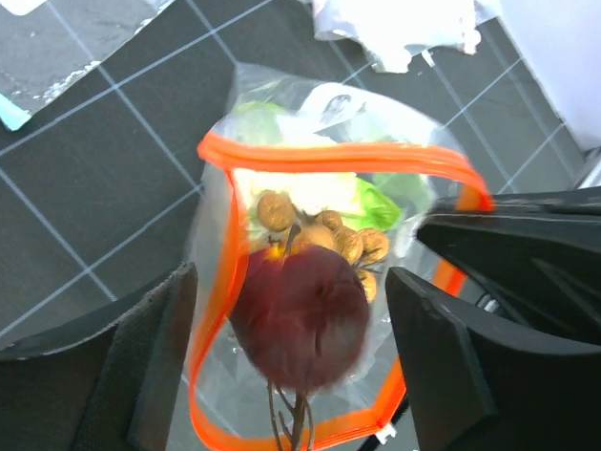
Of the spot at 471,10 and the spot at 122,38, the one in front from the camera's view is the spot at 122,38.
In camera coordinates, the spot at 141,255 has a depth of 30.8 cm.
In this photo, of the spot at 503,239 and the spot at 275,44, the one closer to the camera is the spot at 503,239.
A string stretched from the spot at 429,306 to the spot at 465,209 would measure 4.1 cm.
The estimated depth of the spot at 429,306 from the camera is 10.2 cm.
